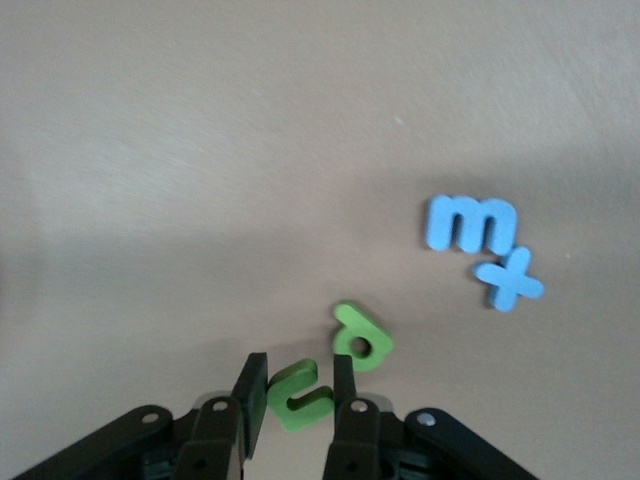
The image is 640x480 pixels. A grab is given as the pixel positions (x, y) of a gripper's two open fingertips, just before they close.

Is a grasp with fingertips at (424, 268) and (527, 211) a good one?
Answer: Yes

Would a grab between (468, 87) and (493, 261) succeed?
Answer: No

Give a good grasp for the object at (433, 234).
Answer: [[418, 182], [552, 298]]

